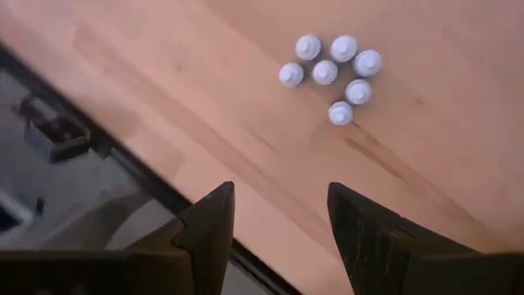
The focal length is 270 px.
Operator: Along the direction of approach, how far does the tiny white-capped bottle @ (366, 65) lie ahead of the tips?
Robot: 3.4 in.
Operator: The tiny white-capped bottle @ (366, 65) is on the left or the right of the end effector?
Robot: Right.
Operator: Please tell me how far I should go up or down in the gripper's own frame to center on the tiny white-capped bottle @ (366, 65).
Robot: Up 1.8 in.
